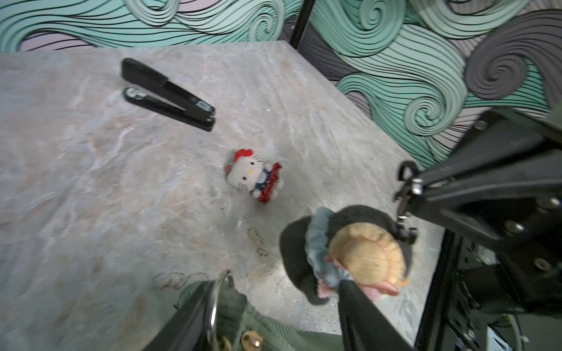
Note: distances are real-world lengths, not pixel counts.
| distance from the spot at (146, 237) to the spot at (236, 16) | 57.6 centimeters |
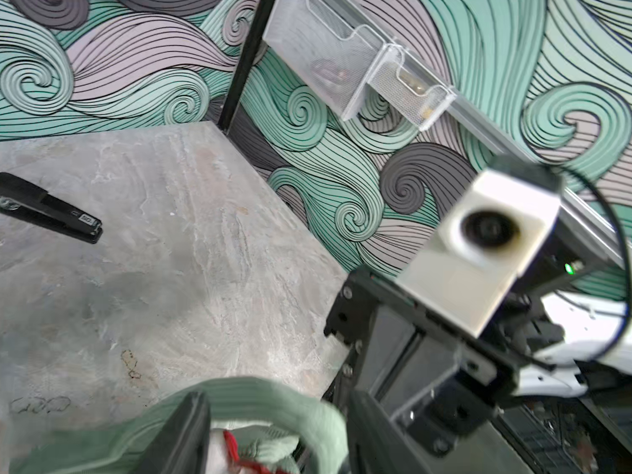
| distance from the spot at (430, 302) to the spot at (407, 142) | 55.5 centimeters |
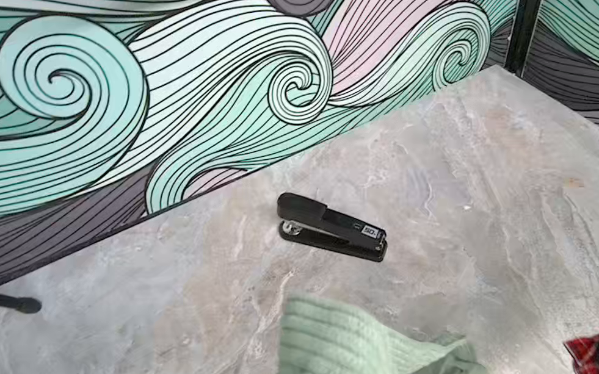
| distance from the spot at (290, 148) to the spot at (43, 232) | 36.2 centimeters |
